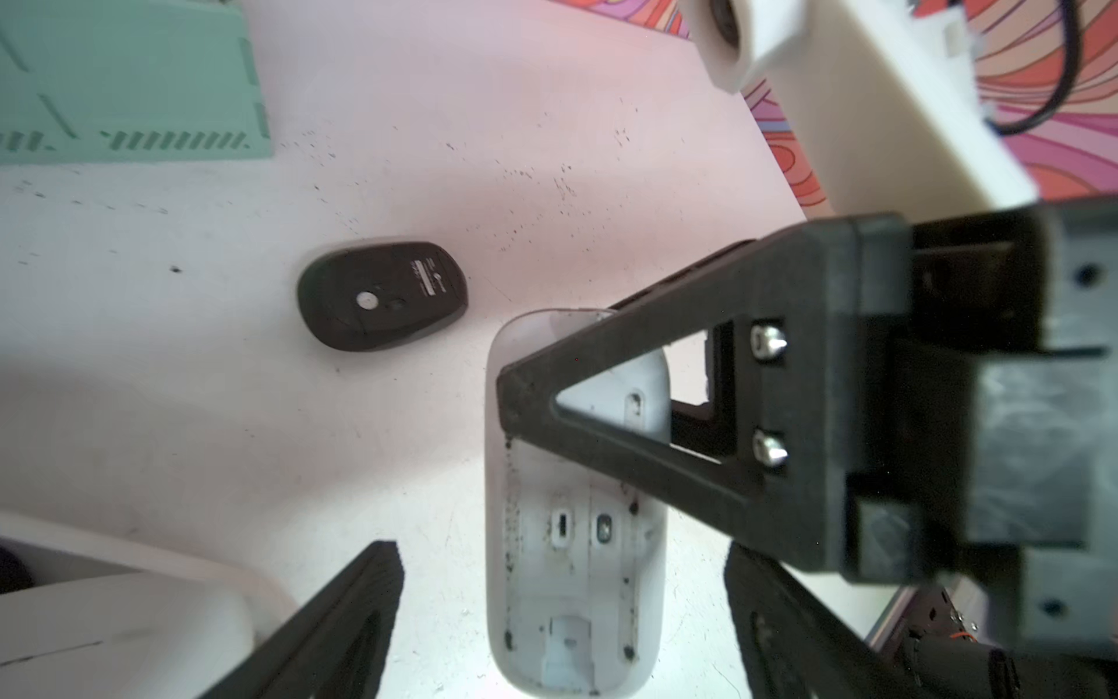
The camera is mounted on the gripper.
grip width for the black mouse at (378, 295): 6.0 centimetres
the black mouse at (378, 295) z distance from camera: 22.4 centimetres
